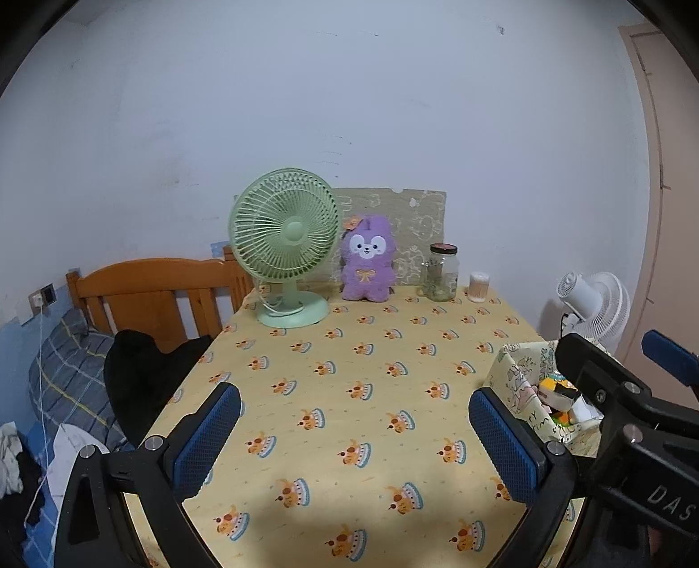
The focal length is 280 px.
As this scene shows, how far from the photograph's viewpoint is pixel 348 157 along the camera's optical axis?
0.694 m

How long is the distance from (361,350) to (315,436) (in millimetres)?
211

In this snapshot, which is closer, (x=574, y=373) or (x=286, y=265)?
(x=574, y=373)

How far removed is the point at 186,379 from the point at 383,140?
0.721m

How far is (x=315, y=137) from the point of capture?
2.209ft

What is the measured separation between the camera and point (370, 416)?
0.341 m

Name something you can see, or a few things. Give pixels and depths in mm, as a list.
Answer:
- box [514, 379]: 262 mm

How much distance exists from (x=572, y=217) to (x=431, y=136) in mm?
578

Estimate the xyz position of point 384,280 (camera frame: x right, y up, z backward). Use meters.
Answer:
(0.089, 0.009, -0.690)

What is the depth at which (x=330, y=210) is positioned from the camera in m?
0.527

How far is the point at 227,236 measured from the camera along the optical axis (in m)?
0.757

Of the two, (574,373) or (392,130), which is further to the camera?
(392,130)

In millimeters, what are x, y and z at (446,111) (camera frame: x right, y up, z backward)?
(270, 493, -637)

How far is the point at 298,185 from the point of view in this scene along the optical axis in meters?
0.474

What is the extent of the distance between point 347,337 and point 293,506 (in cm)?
35.5

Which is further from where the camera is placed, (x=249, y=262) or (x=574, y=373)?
(x=249, y=262)

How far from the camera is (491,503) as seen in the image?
0.629 ft

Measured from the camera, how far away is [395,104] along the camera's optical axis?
637 millimetres
